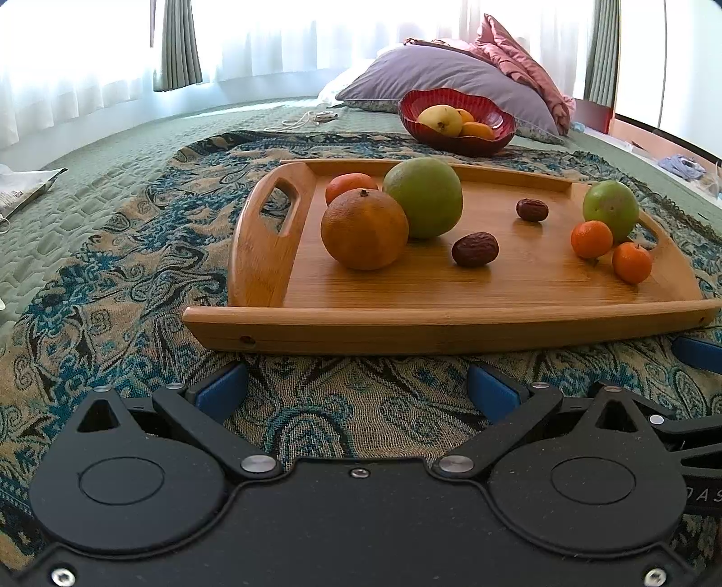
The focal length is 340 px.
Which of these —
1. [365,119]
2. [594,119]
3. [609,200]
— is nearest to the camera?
[609,200]

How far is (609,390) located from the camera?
7.6 centimetres

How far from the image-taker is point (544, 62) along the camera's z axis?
125.1 centimetres

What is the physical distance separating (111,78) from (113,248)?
1.29 meters

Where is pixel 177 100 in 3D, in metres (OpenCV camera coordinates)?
(-0.981, -0.987, 1.422)

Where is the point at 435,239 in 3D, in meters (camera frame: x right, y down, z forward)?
(0.056, -0.033, 0.241)

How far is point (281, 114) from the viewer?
936 millimetres

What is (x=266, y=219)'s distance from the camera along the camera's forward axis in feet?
0.87

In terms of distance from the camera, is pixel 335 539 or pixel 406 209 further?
pixel 406 209

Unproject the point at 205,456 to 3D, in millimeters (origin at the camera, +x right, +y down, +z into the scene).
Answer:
(-32, 36, 58)

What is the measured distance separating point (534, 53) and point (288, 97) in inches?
51.24

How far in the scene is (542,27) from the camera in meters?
1.14

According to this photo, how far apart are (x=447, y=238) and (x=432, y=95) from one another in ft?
1.59

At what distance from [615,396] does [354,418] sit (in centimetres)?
9.7

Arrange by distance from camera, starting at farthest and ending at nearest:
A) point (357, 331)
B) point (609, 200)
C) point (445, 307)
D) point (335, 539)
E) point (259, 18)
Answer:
point (259, 18) > point (609, 200) > point (445, 307) > point (357, 331) > point (335, 539)

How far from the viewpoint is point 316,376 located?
0.15 meters

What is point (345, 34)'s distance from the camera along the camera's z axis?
129.0cm

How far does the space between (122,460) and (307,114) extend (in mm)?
988

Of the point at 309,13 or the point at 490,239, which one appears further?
the point at 309,13

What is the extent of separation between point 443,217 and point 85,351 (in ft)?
0.79

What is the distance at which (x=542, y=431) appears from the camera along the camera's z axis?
7.3cm

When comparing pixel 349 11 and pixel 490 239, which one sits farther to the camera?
pixel 349 11

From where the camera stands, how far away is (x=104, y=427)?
68mm
